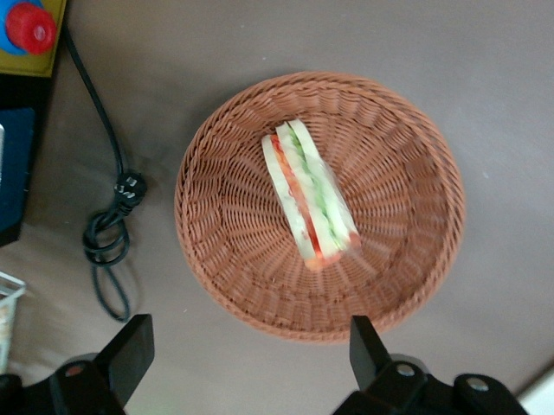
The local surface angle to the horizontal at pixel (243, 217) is 3 deg.
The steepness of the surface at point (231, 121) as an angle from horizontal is 58 deg.
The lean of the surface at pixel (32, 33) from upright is 7 deg.
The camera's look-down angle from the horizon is 70 deg.
